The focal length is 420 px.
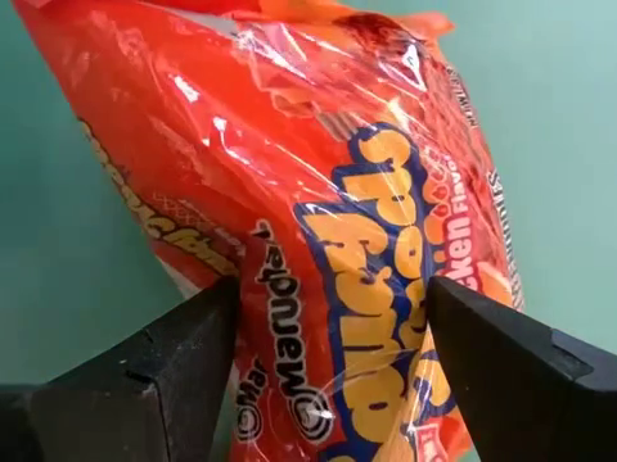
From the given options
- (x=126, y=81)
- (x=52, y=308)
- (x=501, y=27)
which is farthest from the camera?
(x=501, y=27)

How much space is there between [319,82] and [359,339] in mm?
58

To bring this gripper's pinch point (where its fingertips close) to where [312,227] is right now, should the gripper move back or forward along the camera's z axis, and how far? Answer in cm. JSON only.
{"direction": "back", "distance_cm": 2.2}

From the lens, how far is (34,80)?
0.12 meters

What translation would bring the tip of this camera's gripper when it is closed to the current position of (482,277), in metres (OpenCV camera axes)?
(0.036, -0.007, 0.001)

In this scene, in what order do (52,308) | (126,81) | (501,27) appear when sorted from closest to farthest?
(126,81)
(52,308)
(501,27)

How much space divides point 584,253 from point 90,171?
0.597ft

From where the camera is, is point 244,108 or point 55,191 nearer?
point 244,108

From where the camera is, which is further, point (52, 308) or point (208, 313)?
point (52, 308)

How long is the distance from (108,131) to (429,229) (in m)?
0.07

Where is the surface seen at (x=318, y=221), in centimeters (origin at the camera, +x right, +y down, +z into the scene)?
(0.2, -0.2, 8.8)

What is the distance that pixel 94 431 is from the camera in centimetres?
4.3

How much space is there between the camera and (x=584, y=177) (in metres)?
0.17

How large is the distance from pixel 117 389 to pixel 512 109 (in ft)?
0.54

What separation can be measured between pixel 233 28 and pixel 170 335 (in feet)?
0.21

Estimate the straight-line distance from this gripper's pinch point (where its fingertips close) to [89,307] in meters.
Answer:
0.07

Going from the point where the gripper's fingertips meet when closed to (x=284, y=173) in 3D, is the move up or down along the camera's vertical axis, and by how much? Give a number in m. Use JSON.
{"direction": "up", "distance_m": 0.031}

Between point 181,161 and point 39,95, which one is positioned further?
point 39,95

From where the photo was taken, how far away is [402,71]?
0.354 feet

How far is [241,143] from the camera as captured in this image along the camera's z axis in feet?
0.28

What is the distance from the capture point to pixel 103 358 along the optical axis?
65 mm

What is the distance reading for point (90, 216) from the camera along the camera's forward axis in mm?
118

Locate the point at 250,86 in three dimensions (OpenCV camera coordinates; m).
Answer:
(-0.013, -0.031, 0.090)

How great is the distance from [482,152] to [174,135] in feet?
0.28

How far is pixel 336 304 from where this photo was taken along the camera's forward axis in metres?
0.09

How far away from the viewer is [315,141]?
93 millimetres

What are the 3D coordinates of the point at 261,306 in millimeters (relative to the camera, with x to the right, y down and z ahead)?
(-10, 16, 91)
